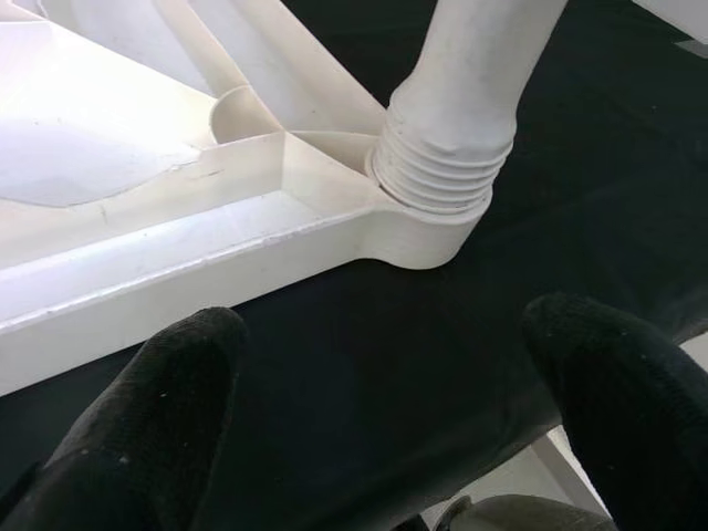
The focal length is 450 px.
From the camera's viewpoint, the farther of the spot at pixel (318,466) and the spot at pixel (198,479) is the spot at pixel (318,466).
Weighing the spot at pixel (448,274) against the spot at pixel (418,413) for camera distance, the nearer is the spot at pixel (418,413).
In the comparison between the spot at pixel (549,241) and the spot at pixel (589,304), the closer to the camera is the spot at pixel (589,304).
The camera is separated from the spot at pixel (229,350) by 8.8 cm.
